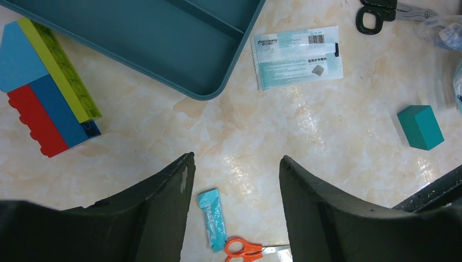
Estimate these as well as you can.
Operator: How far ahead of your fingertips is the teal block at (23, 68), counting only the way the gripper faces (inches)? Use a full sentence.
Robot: The approach-axis offset between the TCP and the teal block at (23, 68) is 3.4 in.
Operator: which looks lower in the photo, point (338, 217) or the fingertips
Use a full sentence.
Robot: In the photo, point (338, 217) appears lower than the fingertips.
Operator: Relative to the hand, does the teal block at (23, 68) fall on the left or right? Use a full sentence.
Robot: Relative to the gripper, the teal block at (23, 68) is on the left.
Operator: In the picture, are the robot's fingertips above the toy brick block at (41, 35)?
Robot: No.
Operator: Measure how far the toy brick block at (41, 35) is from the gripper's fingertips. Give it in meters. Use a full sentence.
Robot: The toy brick block at (41, 35) lies roughly 0.200 m from the fingertips.
